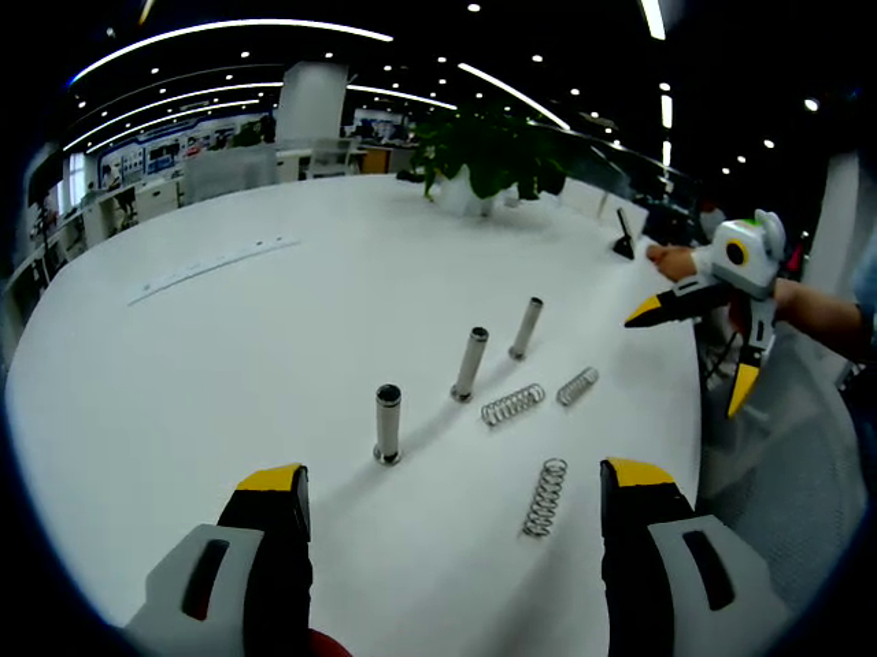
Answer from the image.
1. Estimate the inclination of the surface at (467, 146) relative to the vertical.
3 degrees
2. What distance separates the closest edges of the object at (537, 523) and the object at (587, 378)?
5.2 centimeters
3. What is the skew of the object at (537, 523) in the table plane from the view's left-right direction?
64 degrees
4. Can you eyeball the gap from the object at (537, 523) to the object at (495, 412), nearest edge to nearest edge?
4.3 centimeters
